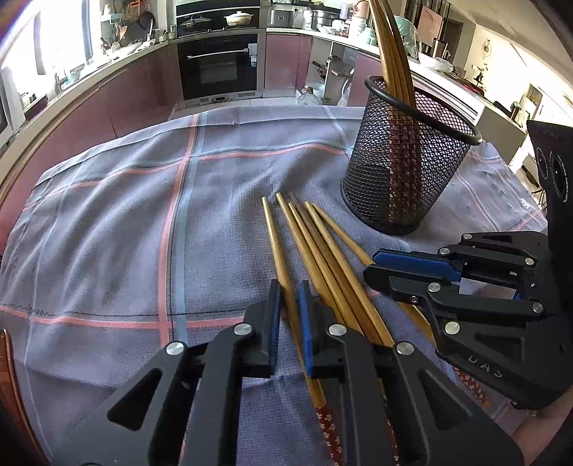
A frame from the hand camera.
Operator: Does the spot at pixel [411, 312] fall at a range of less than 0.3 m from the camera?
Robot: Yes.
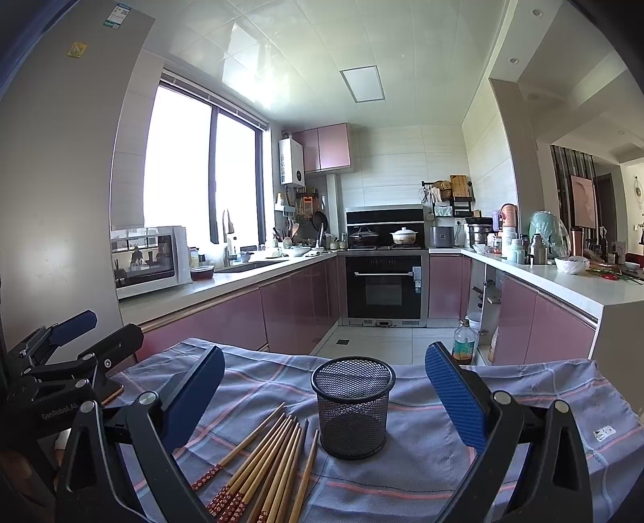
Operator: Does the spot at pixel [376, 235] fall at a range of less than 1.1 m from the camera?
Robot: No.
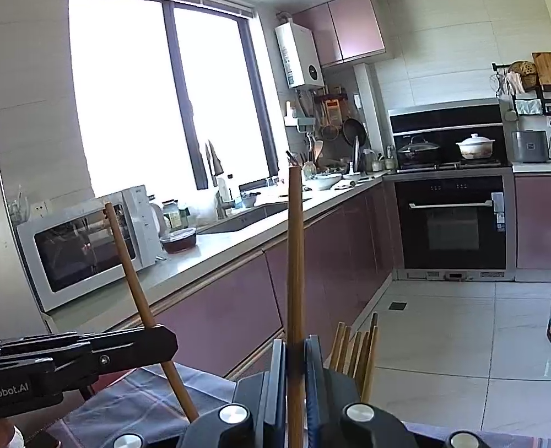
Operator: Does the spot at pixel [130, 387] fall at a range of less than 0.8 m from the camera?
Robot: Yes.
